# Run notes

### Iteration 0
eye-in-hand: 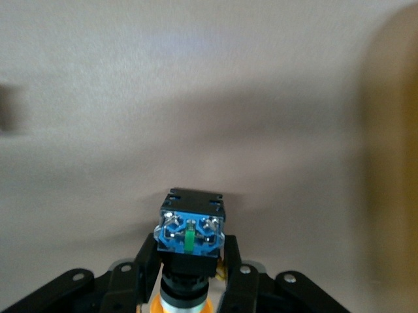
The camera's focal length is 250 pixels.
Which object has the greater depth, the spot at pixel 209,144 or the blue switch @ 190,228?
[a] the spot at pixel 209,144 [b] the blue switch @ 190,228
[a] the spot at pixel 209,144

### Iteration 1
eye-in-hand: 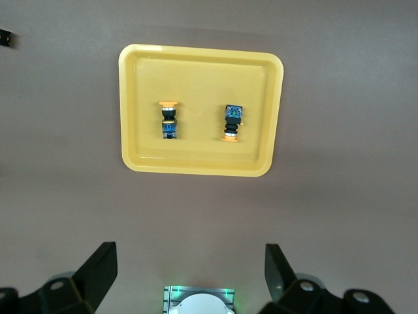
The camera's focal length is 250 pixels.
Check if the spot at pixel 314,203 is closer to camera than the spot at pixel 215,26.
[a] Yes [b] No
[b] No
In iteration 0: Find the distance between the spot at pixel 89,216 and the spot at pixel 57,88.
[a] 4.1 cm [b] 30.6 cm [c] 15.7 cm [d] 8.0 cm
[d] 8.0 cm
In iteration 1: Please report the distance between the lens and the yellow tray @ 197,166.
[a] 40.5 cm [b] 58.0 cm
[b] 58.0 cm
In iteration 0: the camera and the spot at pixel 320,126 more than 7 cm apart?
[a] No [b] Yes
[b] Yes
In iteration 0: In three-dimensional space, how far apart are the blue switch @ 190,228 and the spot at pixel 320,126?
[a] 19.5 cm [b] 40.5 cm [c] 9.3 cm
[c] 9.3 cm
